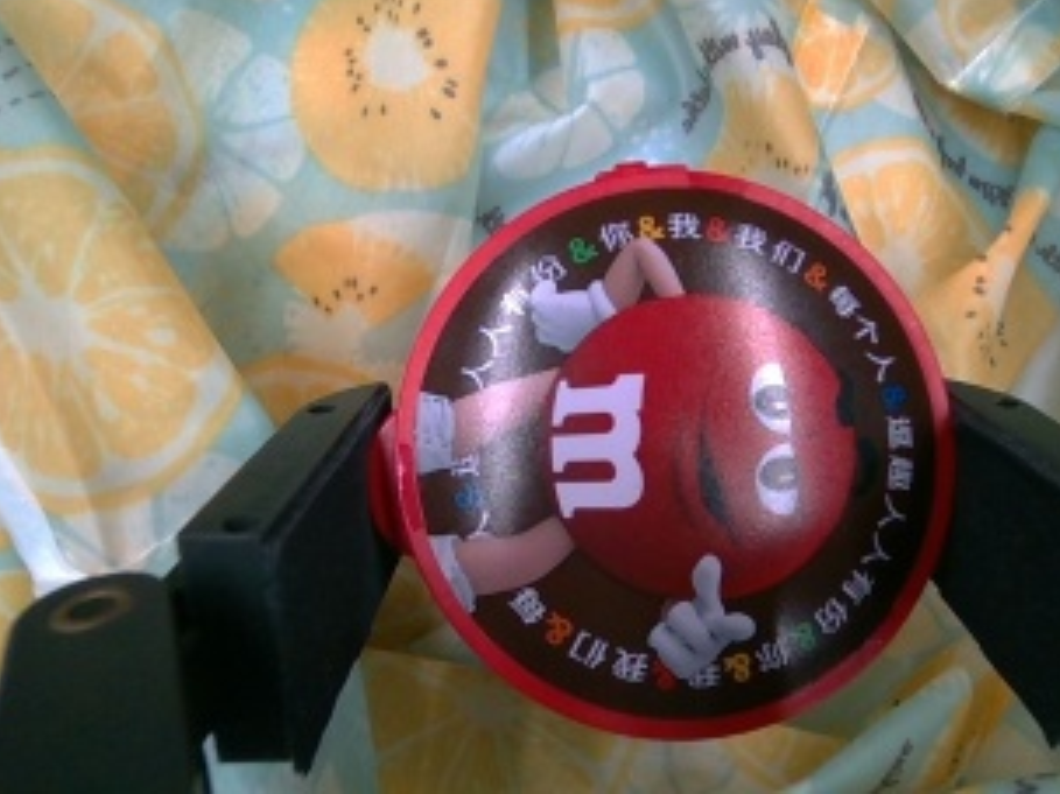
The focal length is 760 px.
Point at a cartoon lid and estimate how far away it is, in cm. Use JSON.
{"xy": [669, 480], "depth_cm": 8.4}
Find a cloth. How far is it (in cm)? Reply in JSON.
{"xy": [232, 138], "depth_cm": 14.5}
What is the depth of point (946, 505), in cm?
8.7
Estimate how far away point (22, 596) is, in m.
0.112
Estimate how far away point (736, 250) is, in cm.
8.5
